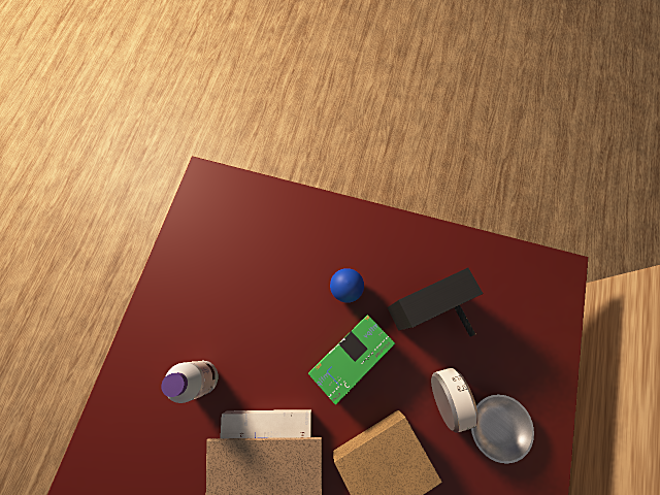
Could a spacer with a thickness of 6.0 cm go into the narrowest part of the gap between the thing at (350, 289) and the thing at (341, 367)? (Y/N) N
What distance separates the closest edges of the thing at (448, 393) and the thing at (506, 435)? 0.6 cm
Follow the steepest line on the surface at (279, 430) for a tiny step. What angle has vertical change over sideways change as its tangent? 0°
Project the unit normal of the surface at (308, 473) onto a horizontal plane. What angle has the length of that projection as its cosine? 79°
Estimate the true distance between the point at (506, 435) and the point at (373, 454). 22.0 cm
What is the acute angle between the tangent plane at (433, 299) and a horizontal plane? 0°
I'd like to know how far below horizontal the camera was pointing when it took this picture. 74°
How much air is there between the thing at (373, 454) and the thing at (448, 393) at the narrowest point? 5.0 cm
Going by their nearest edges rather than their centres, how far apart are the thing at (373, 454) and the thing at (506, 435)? 7.5 cm
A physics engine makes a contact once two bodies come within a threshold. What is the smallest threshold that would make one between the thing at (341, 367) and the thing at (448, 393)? 7.3 cm
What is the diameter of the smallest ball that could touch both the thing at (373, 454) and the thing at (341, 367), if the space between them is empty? 6.2 cm
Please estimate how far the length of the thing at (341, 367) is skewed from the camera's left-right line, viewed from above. 43°
